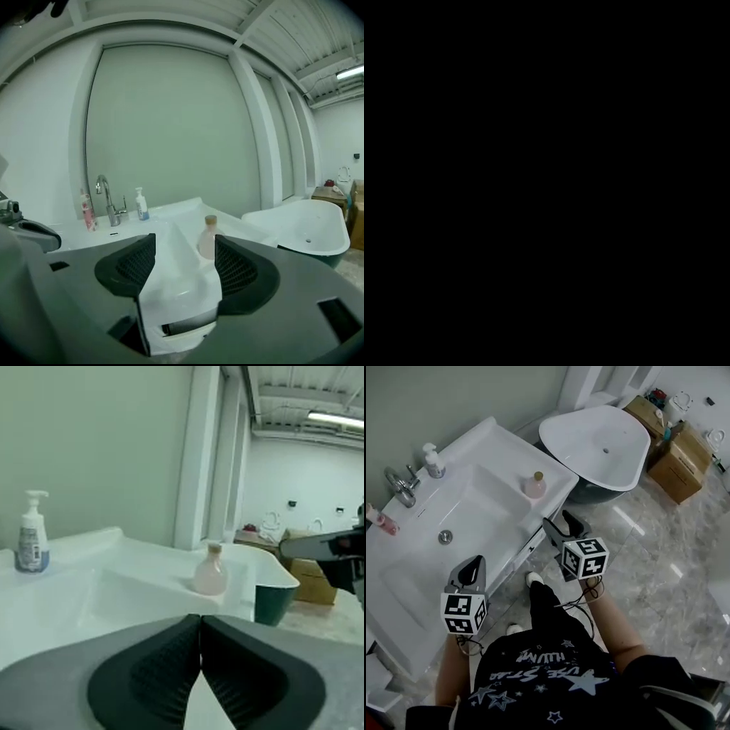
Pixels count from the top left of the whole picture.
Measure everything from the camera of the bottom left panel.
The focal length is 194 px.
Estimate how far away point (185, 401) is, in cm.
129.8
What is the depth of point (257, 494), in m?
4.119
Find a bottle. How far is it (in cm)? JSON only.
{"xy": [211, 570], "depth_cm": 41.7}
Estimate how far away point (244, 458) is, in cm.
334.8
